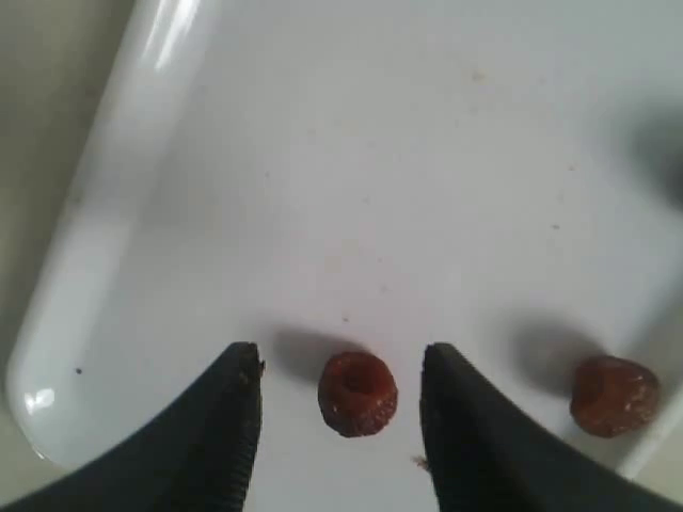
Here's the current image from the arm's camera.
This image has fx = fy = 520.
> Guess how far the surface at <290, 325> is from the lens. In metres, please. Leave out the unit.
0.172
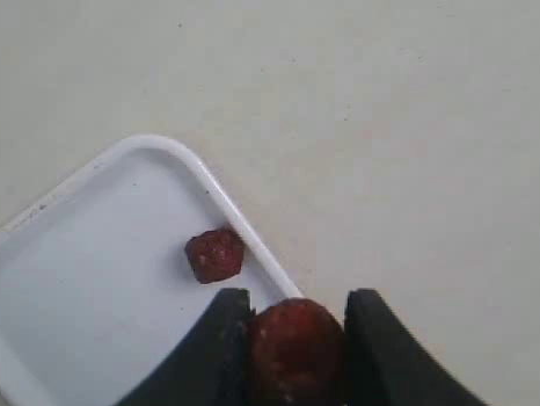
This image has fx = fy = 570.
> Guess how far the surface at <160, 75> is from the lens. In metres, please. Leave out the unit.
0.265
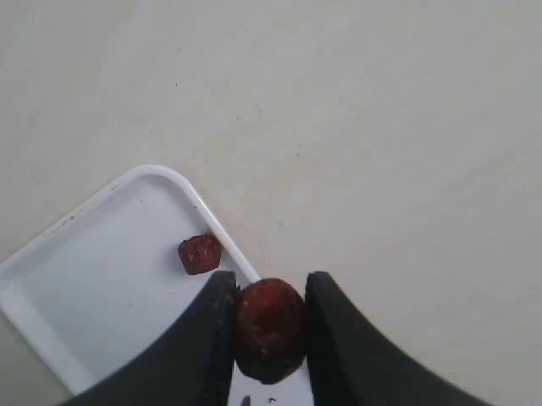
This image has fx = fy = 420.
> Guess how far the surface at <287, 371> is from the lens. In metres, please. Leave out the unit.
0.104
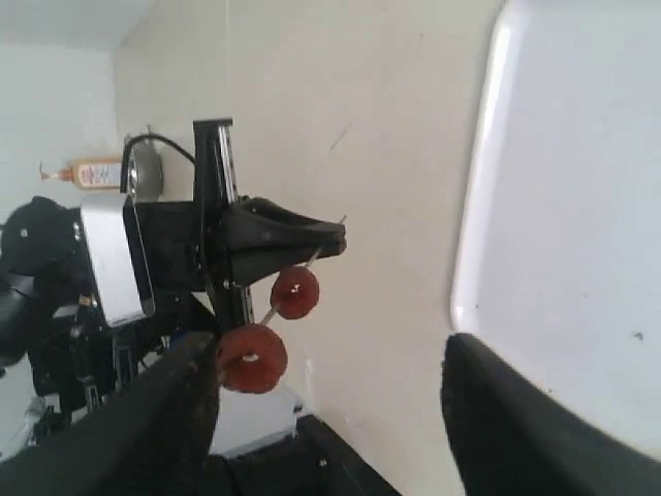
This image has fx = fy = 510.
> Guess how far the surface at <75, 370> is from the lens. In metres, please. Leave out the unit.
1.128
